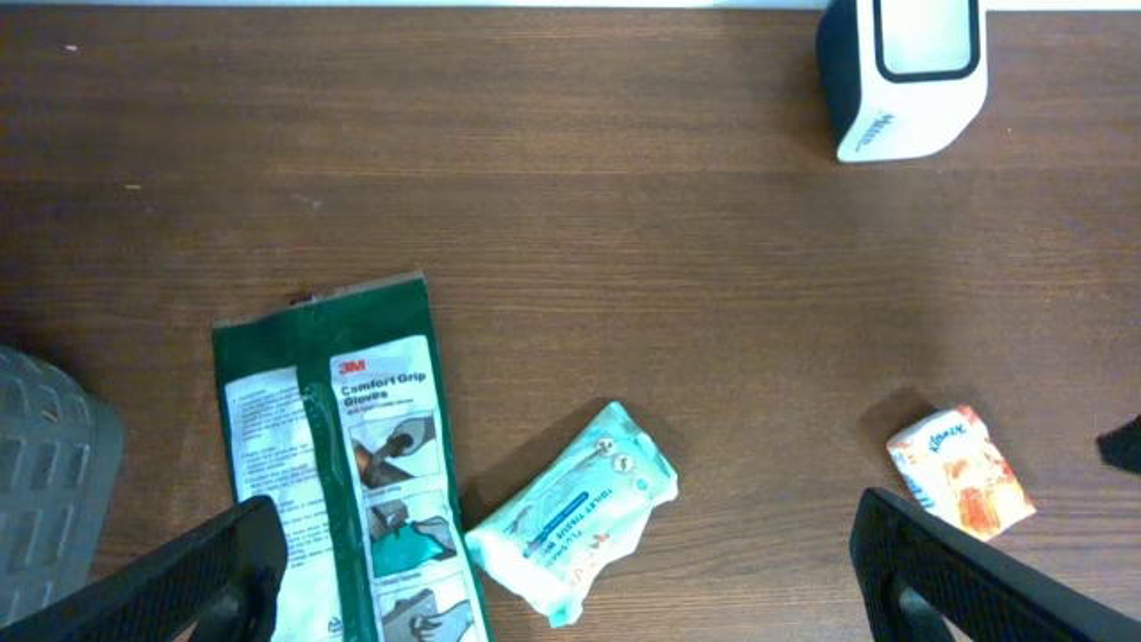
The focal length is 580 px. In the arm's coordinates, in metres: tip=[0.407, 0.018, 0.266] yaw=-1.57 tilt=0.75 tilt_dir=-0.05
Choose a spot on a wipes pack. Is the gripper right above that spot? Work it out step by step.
Wipes pack: pixel (567, 526)
Going straight down, the gripper lands at: (550, 503)
Offset right in the picture ≈ 0.010 m
Offset up in the picture ≈ -0.012 m
Picture right, in the arm's axes = (cos(yaw), sin(yaw)) = (cos(-1.57), sin(-1.57)) = (0.001, -1.000)
Picture up, in the arm's axes = (-sin(yaw), cos(yaw)) = (1.000, 0.001)
Move = offset right · picture right + offset up · picture up = 0.010 · (0.001, -1.000) + (-0.012) · (1.000, 0.001) = (-0.012, -0.010) m
New position = tip + move = (0.407, 0.018) + (-0.012, -0.010) = (0.395, 0.008) m
Distance to move = √((-0.012)² + (-0.010)²) = 0.016 m
Lined up (within 0.02 m)? 0.016 < 0.02, so yes
